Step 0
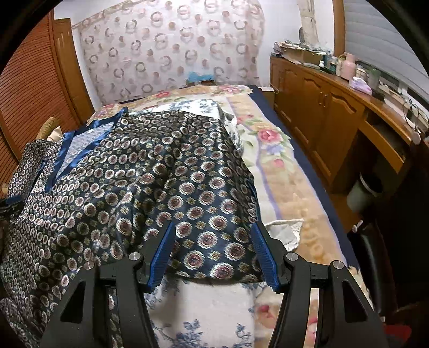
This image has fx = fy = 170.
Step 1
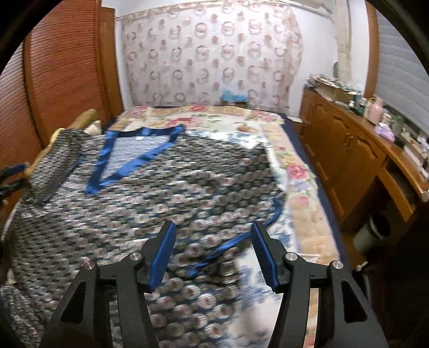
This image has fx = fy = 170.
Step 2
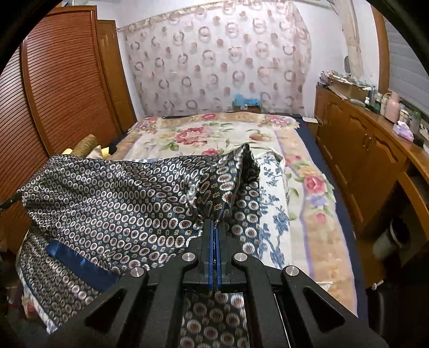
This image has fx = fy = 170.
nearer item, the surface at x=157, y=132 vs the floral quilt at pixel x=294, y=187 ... The floral quilt at pixel x=294, y=187.
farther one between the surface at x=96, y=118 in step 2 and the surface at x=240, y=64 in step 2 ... The surface at x=240, y=64 in step 2.
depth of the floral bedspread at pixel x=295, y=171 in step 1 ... 68.5 cm.
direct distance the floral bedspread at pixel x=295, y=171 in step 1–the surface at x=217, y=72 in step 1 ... 156.8 cm.
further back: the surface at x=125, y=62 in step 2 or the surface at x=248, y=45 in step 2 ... The surface at x=125, y=62 in step 2.
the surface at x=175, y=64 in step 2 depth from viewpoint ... 157.3 cm.
